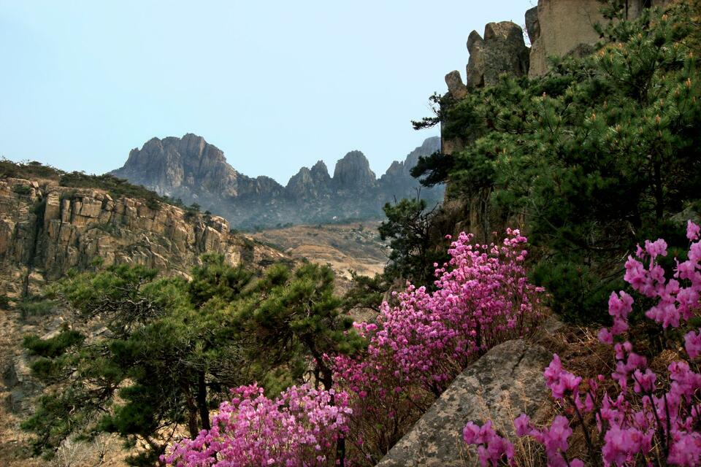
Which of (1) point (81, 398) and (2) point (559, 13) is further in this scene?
(2) point (559, 13)

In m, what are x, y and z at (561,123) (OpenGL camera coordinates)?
(2.61, 1.36, -4.92)

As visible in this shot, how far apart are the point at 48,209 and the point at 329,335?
45618 millimetres

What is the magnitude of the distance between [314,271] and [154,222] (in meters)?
44.5

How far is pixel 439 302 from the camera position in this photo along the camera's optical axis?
5.55 m

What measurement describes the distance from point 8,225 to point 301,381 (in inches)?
1704

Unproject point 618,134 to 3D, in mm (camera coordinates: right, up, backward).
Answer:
(2473, 914, -3670)

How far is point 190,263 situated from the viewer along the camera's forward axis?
1789 inches

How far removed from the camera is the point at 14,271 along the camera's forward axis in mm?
36625

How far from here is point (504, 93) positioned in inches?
430

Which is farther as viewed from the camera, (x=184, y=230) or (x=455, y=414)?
(x=184, y=230)

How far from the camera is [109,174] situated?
191ft

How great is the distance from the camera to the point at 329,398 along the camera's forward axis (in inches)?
195

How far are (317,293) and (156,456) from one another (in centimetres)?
650

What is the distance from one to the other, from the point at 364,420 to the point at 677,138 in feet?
15.7

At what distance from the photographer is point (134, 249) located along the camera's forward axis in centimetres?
4175

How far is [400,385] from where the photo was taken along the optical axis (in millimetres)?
5527

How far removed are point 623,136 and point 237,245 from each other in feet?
177

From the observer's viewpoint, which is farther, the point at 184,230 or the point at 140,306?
the point at 184,230

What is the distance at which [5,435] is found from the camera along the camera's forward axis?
69.5 ft

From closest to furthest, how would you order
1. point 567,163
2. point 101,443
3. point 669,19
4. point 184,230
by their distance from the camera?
point 567,163 < point 669,19 < point 101,443 < point 184,230

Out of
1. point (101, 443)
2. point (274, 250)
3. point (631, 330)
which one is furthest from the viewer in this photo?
point (274, 250)

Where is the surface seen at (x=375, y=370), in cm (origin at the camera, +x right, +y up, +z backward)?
(38, -205, -595)
